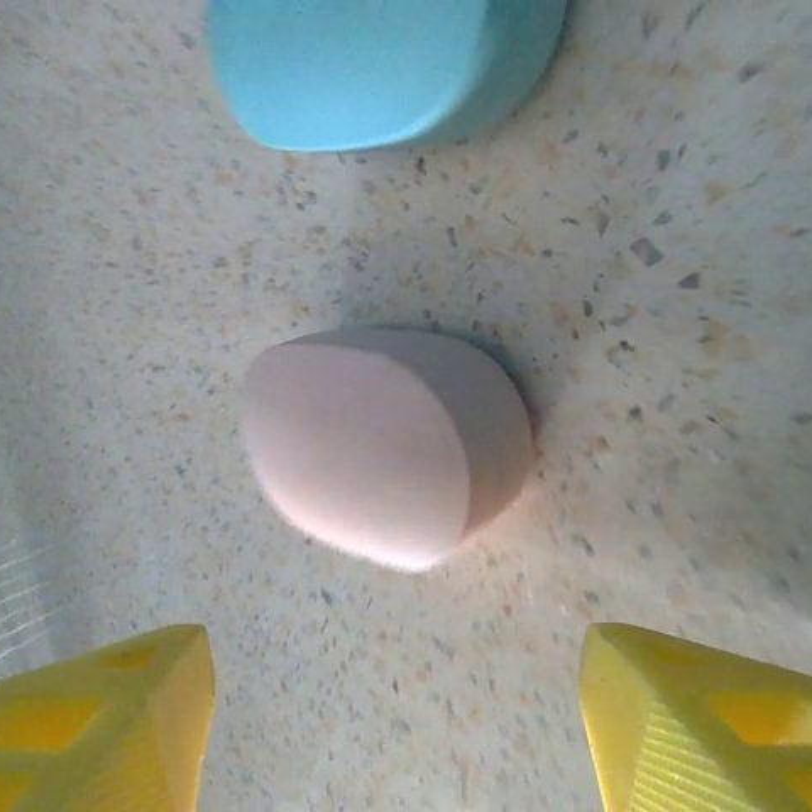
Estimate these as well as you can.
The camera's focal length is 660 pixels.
<question>how far ahead along the gripper direction is the light blue case at (318, 75)
Measure in cm. Just the number.</question>
<answer>4.2</answer>
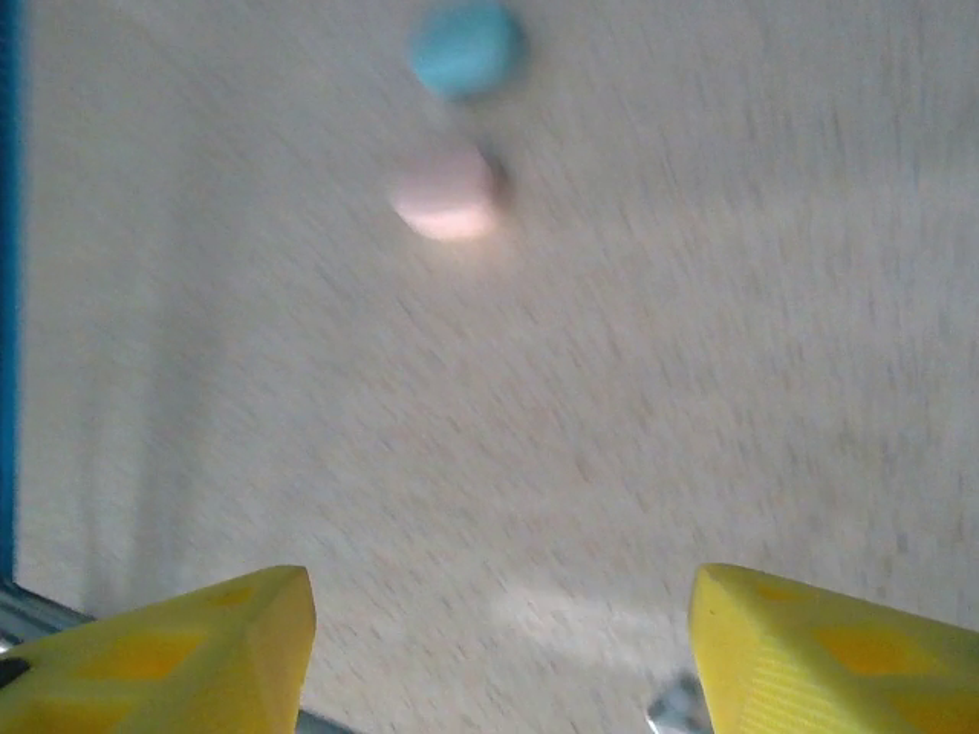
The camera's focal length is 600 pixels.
<question>how far ahead along the gripper direction is the blue pebble at (467, 46)
Measure in cm. Just the number.</question>
<answer>26.3</answer>
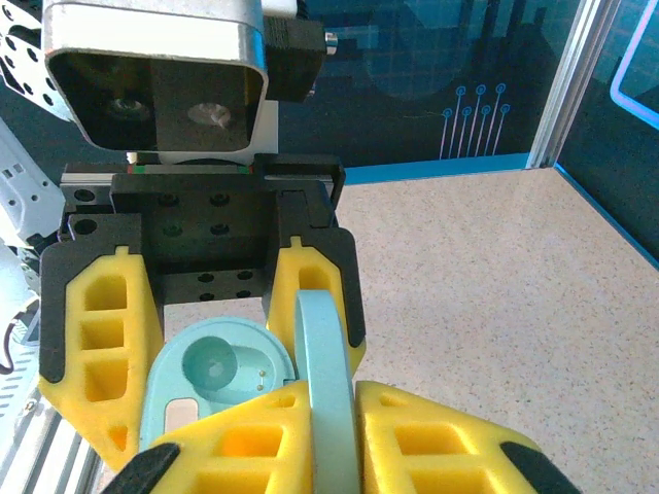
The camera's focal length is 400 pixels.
<question>how far ahead along the gripper direction is the light blue charging case at (222, 362)
Measure in cm. Just the number.</question>
<answer>2.1</answer>
